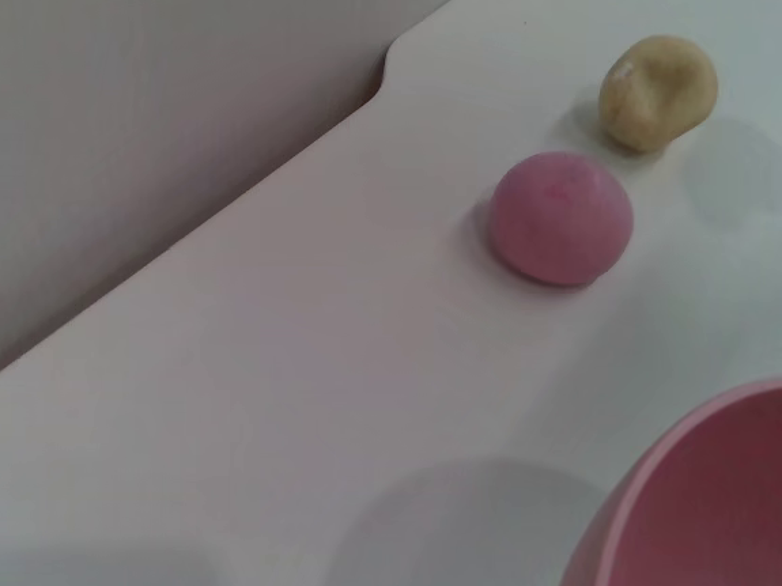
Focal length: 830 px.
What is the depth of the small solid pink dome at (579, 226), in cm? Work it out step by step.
Actual span ≈ 6.4 cm
Edge pixels: (497, 186), (624, 249)
Apparent span = √((624 - 497)² + (249 - 186)²) = 142 px
Depth = focal length · actual span / apparent span = 830 · 6.4 / 142 = 37.4 cm
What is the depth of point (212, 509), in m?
0.31
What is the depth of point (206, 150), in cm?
40.7
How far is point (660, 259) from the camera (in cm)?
40.7
